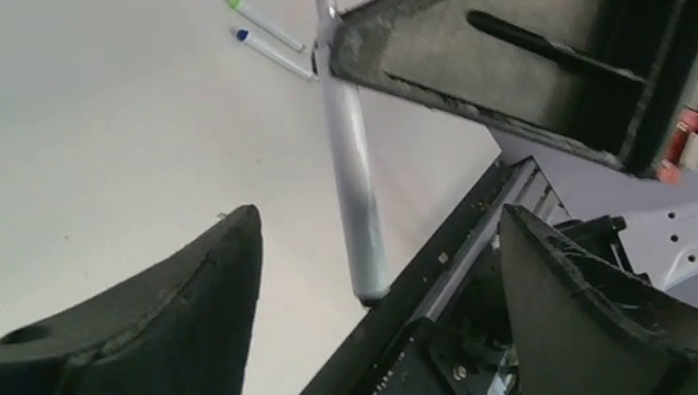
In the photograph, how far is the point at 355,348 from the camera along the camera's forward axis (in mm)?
440

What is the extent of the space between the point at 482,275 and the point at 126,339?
49.8 cm

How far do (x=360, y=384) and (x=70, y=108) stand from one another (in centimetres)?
26.1

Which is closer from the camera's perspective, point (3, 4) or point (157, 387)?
point (157, 387)

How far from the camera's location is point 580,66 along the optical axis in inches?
5.98

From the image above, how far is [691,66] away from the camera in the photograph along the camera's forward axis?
14.0 cm

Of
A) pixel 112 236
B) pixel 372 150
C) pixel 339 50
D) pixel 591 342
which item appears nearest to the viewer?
pixel 591 342

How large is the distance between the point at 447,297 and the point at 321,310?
0.140m

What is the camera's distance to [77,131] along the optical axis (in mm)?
354

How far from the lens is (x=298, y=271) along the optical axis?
1.409 feet

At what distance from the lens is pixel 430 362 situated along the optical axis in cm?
47.7

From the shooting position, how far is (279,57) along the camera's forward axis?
0.510 metres

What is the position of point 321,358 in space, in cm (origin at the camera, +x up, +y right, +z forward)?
(-10.7, -1.7, 41.3)

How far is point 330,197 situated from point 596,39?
34.4 cm

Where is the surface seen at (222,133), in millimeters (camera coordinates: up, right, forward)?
(46, -90, 433)

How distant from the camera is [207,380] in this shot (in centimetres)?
10.7

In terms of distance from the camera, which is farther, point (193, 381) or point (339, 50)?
point (339, 50)

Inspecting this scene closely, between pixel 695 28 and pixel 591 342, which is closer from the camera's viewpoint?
pixel 591 342

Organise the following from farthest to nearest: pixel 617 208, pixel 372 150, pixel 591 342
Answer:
pixel 617 208, pixel 372 150, pixel 591 342

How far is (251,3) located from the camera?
1.700ft

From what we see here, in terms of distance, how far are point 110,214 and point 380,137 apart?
0.951 ft

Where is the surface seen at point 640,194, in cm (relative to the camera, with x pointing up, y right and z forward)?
(0.3, 36.9, 73.6)

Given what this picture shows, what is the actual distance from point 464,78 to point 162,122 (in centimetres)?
29.6
